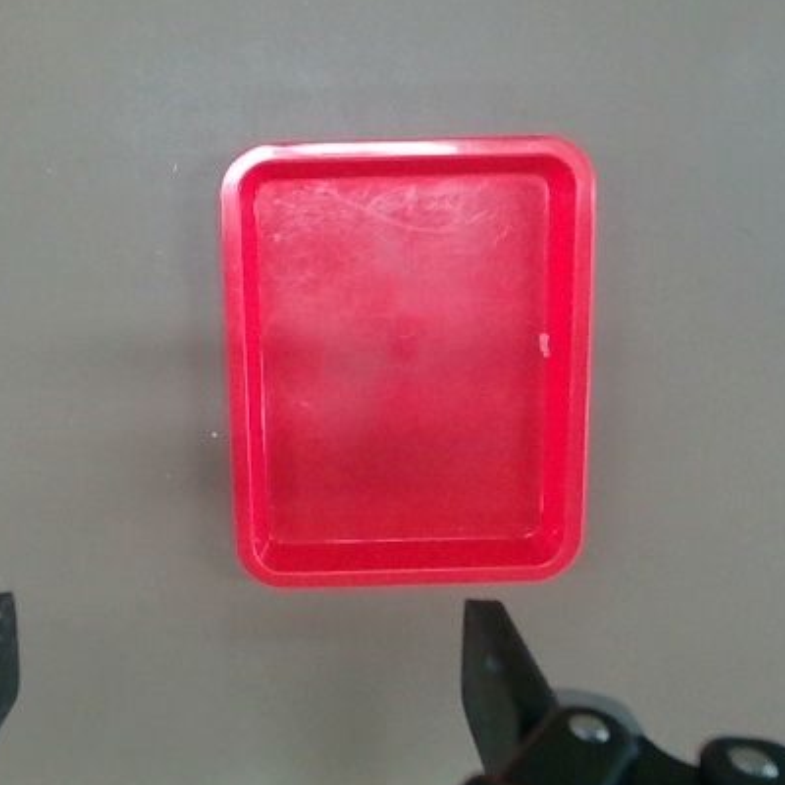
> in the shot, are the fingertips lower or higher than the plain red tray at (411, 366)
lower
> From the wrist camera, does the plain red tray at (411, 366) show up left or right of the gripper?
right
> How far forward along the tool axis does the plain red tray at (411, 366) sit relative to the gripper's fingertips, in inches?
approx. 16.5 in
